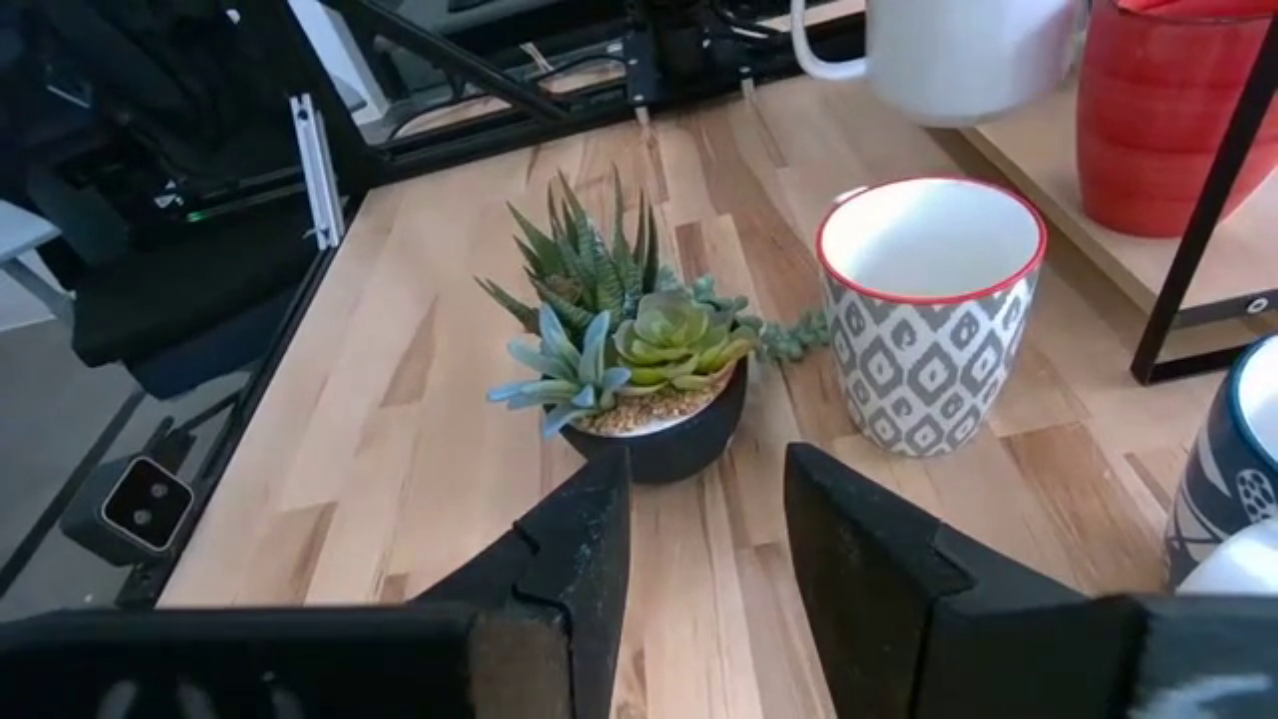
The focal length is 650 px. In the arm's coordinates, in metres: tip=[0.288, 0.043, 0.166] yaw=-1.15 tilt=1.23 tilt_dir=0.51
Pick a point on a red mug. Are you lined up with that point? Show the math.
Red mug: pixel (1177, 112)
Going straight down, the gripper lands: below the image
Gap right in the image ≈ 0.192 m
Gap up in the image ≈ 0.190 m
Image right, in the arm's axes = (cos(yaw), sin(yaw)) = (cos(-1.15), sin(-1.15)) = (0.408, -0.913)
Image up, in the arm's axes = (-sin(yaw), cos(yaw)) = (0.913, 0.408)
Move = gap right × image right + gap up × image up = 0.192 × (0.408, -0.913) + 0.190 × (0.913, 0.408) = (0.252, -0.098) m
Goal = tip + move = (0.288, 0.043) + (0.252, -0.098) = (0.540, -0.055) m
Length of the move = √(0.252² + (-0.098)²) = 0.270 m
Lined up (within 0.02 m)? 0.270 ≥ 0.02, so no
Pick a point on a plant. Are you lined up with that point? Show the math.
Plant: pixel (628, 342)
Going straight down, the gripper lands: below the image
Gap right in the image ≈ -0.044 m
Gap up in the image ≈ 0.157 m
Image right, in the arm's axes = (cos(yaw), sin(yaw)) = (cos(-1.15), sin(-1.15)) = (0.408, -0.913)
Image up, in the arm's axes = (-sin(yaw), cos(yaw)) = (0.913, 0.408)
Move = gap right × image right + gap up × image up = -0.044 × (0.408, -0.913) + 0.157 × (0.913, 0.408) = (0.125, 0.104) m
Goal = tip + move = (0.288, 0.043) + (0.125, 0.104) = (0.413, 0.147) m
Length of the move = √(0.125² + 0.104²) = 0.163 m
Lined up (within 0.02 m)? 0.163 ≥ 0.02, so no
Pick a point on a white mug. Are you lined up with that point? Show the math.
White mug: pixel (959, 52)
Going straight down, the gripper lands: below the image
Gap right in the image ≈ 0.128 m
Gap up in the image ≈ 0.249 m
Image right, in the arm's axes = (cos(yaw), sin(yaw)) = (cos(-1.15), sin(-1.15)) = (0.408, -0.913)
Image up, in the arm's axes = (-sin(yaw), cos(yaw)) = (0.913, 0.408)
Move = gap right × image right + gap up × image up = 0.128 × (0.408, -0.913) + 0.249 × (0.913, 0.408) = (0.280, -0.015) m
Goal = tip + move = (0.288, 0.043) + (0.280, -0.015) = (0.568, 0.028) m
Length of the move = √(0.280² + (-0.015)²) = 0.280 m
Lined up (within 0.02 m)? 0.280 ≥ 0.02, so no
